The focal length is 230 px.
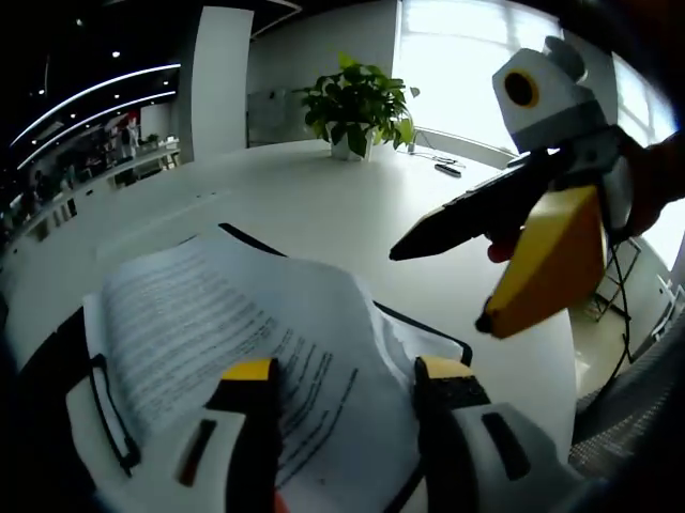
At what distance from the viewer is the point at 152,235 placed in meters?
0.242

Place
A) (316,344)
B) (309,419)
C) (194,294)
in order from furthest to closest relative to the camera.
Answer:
1. (194,294)
2. (316,344)
3. (309,419)

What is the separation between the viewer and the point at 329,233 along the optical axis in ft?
0.876

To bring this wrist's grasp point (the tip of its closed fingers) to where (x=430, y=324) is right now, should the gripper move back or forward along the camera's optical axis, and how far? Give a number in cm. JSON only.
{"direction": "forward", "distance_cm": 4.6}

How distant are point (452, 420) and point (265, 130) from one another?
3543 millimetres

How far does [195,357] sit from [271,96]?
333.1 centimetres

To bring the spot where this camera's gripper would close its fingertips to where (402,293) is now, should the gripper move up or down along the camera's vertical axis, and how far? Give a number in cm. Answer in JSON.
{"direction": "up", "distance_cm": 2.6}

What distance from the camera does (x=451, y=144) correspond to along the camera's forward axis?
1765 mm

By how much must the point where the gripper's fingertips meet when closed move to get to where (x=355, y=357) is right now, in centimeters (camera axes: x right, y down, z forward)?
(0.2, 0.0, 0.6)

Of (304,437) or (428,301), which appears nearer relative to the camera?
(304,437)

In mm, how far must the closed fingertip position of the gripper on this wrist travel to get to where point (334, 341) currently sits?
21

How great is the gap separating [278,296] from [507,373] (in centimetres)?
18.6

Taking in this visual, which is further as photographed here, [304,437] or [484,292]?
[484,292]

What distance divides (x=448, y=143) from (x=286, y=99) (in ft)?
6.996

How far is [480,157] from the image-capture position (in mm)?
1665

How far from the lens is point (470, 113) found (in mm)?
1558

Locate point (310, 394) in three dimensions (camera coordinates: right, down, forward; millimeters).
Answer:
(-19, 74, 103)

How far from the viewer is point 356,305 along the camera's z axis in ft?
0.511

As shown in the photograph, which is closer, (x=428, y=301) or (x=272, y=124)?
(x=428, y=301)

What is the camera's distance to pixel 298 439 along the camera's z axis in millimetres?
80

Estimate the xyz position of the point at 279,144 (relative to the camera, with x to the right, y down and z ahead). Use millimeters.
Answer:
(-337, -566, 1015)

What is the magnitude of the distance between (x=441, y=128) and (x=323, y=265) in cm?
223.0

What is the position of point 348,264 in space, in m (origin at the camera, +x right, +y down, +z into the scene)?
(0.002, 0.008, 0.219)

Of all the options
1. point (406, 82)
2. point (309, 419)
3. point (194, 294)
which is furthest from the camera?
point (406, 82)

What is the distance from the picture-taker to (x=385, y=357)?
11.9 cm

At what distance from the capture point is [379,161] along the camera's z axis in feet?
2.291

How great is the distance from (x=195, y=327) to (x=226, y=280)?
56mm
